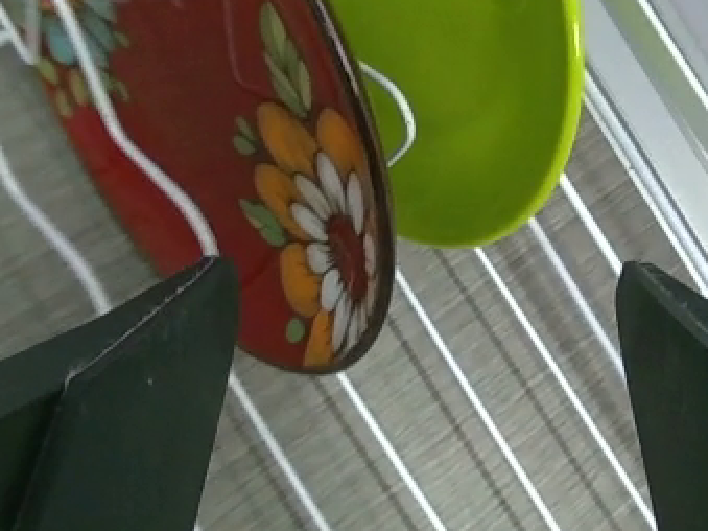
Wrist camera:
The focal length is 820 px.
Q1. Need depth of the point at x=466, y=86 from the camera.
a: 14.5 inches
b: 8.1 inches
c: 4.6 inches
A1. b: 8.1 inches

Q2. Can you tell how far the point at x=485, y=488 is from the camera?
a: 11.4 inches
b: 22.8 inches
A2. a: 11.4 inches

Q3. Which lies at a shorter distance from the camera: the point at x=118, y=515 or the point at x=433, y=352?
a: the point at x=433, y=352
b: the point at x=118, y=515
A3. b: the point at x=118, y=515

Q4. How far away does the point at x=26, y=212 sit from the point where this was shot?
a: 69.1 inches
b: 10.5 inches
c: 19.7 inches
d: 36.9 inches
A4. b: 10.5 inches

